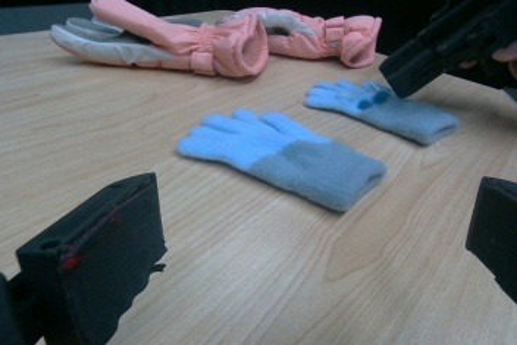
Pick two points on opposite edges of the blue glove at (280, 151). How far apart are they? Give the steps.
Physical size ≈ 13.3 cm
Endpoints: (202, 123), (375, 186)
Apparent size = sqrt((375 - 202)^2 + (186 - 123)^2) = 184 px
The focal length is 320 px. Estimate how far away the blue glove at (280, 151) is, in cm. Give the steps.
Distance = focal length * physical size / apparent size = 320 * 13.3 / 184 = 23.1 cm
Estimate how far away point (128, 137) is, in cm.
23.0
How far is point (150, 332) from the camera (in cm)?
12.4
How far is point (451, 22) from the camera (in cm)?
26.5
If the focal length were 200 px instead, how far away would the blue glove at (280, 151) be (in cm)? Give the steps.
Distance = focal length * physical size / apparent size = 200 * 13.3 / 184 = 14.5 cm
